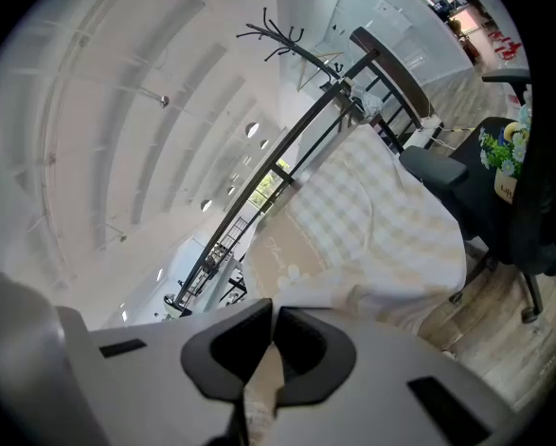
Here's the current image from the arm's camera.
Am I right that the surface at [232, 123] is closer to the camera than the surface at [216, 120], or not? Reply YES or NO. NO
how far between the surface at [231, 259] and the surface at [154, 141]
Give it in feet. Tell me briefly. Just about 11.4 feet.
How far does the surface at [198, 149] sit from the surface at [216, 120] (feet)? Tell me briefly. Straight line: 3.3 feet.
